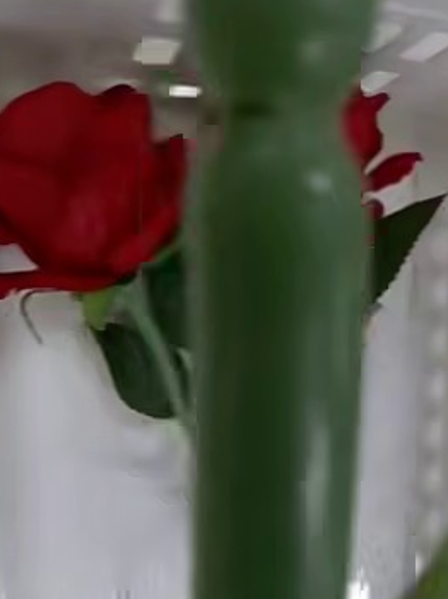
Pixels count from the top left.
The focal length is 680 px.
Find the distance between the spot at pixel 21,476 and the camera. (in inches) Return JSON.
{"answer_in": 11.0}

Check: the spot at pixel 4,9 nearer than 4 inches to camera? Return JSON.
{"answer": false}

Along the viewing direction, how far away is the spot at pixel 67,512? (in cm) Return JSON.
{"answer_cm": 28.6}

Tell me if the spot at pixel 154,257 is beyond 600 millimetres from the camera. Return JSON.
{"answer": false}

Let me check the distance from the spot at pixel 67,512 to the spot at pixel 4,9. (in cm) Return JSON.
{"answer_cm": 19.3}

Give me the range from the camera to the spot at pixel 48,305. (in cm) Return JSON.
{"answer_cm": 28.3}

